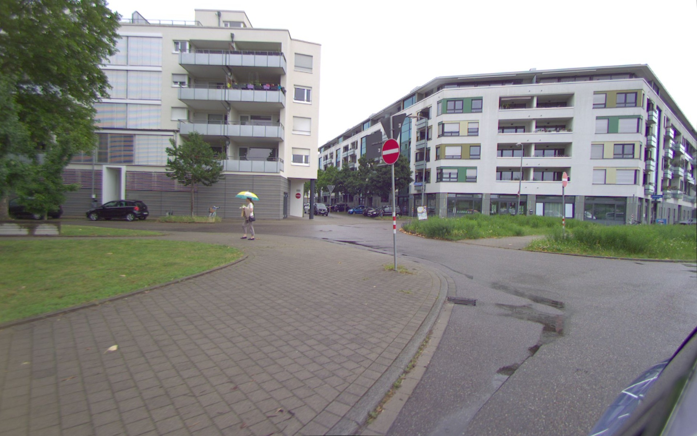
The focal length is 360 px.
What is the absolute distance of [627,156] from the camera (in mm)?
40602

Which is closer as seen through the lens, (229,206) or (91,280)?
(91,280)

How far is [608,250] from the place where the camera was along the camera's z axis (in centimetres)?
1325

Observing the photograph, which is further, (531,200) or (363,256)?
(531,200)

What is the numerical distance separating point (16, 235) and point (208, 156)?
16.0 m

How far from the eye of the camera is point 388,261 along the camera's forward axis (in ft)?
32.4

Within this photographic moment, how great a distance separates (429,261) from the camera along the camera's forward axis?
34.3 ft

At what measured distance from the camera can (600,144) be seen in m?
41.2

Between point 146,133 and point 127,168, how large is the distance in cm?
319

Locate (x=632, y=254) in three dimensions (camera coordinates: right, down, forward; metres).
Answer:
(10.33, 1.41, 12.90)

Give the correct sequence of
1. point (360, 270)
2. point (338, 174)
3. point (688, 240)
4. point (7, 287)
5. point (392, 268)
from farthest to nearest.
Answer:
point (338, 174) → point (688, 240) → point (392, 268) → point (360, 270) → point (7, 287)

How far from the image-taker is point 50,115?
18.5m

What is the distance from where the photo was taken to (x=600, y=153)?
4119cm

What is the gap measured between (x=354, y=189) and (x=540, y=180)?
980 inches

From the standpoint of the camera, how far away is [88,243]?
10.1 meters

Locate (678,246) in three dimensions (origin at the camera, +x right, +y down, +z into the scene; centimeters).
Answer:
(1293, 121, 1393)

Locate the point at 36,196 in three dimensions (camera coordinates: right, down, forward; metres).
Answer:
(-11.67, -0.63, 13.68)

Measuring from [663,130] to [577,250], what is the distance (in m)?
49.6

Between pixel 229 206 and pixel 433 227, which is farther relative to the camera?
pixel 229 206

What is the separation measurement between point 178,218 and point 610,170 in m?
44.9

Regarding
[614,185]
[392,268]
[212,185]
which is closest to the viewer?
[392,268]

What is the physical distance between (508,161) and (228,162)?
3276 centimetres

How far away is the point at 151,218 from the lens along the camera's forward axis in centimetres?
2795
